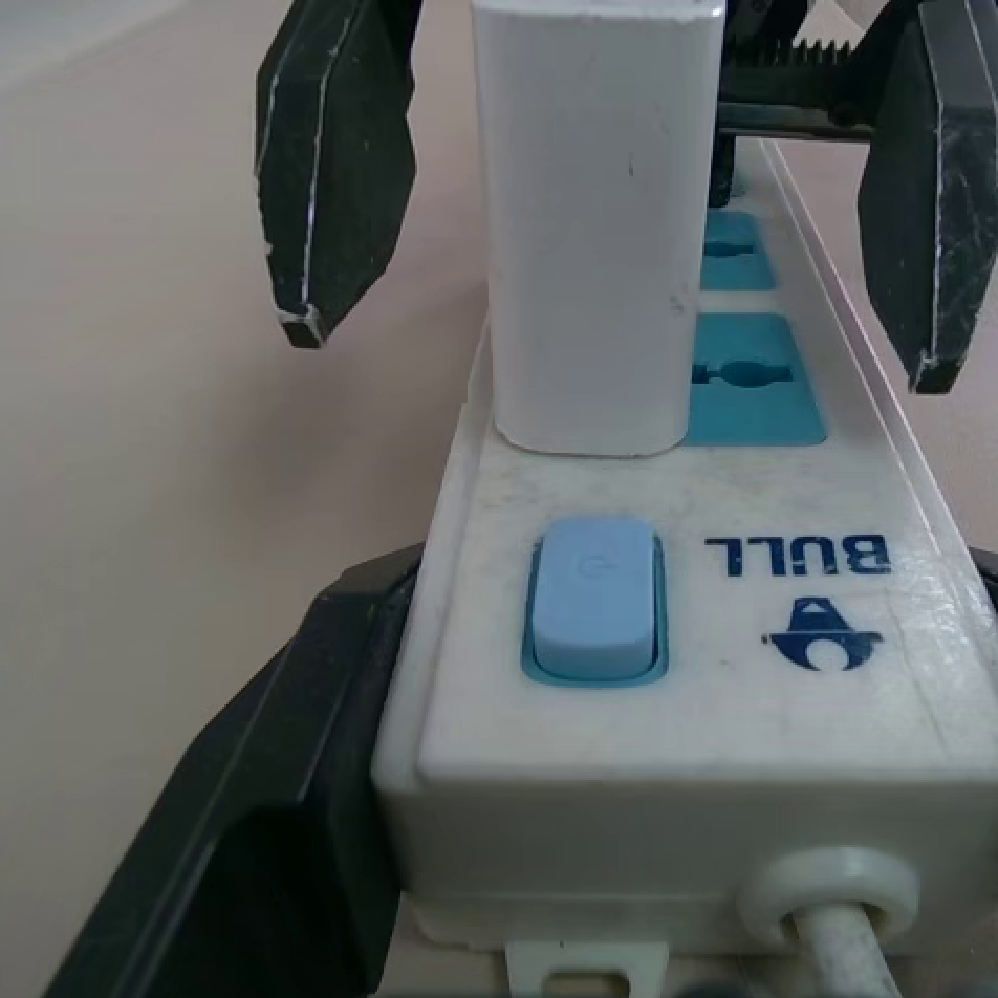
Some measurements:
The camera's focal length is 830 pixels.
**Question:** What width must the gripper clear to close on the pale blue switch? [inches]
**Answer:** 0.4 in

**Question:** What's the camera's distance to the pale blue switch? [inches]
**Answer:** 2.9 in

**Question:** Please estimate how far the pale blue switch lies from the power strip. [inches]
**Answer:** 0.5 in

